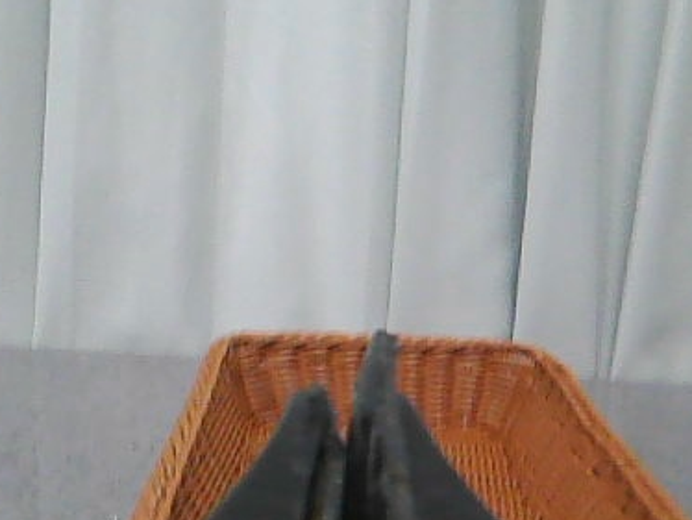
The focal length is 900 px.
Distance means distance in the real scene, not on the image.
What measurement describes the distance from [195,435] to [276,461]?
1.263 feet

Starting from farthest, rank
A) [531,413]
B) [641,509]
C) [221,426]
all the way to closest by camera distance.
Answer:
[531,413]
[221,426]
[641,509]

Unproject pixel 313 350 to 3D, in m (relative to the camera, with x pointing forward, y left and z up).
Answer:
(0.652, 0.023, -0.065)

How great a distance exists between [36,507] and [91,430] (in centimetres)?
12.5

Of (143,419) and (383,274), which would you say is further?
(383,274)

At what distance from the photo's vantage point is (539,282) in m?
0.81

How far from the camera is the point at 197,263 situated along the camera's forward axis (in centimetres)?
81.0

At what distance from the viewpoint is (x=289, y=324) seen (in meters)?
0.82

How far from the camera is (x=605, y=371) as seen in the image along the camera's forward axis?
0.83m

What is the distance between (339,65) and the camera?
77.7 centimetres

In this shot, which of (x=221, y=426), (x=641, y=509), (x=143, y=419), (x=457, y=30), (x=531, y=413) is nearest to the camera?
(x=641, y=509)

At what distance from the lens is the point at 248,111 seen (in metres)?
0.79

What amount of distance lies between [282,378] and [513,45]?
355mm

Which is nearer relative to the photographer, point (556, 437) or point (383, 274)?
point (556, 437)

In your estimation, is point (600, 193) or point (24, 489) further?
point (600, 193)

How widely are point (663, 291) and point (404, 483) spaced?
0.79m

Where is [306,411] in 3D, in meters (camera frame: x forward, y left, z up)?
(0.112, 0.005, -0.019)

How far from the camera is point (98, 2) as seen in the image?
76.7 centimetres

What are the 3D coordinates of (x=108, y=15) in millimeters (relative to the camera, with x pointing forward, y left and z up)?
(769, 200, 206)

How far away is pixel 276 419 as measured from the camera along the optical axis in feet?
2.11

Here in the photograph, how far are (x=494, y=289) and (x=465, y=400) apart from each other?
18.7 centimetres

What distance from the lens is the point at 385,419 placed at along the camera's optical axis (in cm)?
10.8

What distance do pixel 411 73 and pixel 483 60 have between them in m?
0.06
